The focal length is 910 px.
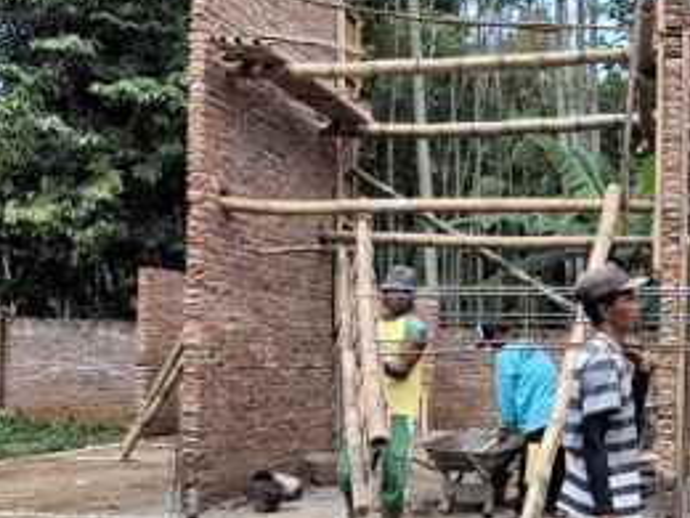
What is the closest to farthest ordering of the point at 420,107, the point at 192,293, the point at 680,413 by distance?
1. the point at 680,413
2. the point at 192,293
3. the point at 420,107

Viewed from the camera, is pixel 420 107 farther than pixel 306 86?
Yes

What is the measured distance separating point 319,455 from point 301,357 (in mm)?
986

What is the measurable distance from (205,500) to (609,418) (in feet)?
16.3

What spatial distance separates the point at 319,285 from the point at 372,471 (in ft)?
10.3

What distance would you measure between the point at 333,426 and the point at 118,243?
897 centimetres

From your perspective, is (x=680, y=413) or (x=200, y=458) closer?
(x=680, y=413)

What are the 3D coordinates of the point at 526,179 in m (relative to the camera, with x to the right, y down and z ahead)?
(3.99, -1.69, 19.56)

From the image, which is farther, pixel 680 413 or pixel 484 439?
pixel 484 439

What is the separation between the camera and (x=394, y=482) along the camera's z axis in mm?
6542

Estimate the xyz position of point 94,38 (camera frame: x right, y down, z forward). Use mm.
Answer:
(-3934, -3568, 17231)

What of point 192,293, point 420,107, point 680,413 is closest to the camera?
point 680,413

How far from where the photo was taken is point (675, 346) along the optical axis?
6.10 metres

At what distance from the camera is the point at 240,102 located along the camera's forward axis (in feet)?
27.6

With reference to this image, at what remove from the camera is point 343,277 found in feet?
27.6

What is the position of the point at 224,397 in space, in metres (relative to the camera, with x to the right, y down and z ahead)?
(-0.94, 1.19, 8.02)

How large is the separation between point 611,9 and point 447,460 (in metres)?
15.3

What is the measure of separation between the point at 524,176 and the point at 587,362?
16.6 m

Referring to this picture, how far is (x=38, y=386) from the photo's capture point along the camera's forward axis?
17.7 m

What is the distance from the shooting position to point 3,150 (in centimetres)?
1679

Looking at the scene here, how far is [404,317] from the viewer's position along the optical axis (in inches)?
271

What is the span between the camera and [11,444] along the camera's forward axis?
14577mm

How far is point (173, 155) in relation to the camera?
665 inches
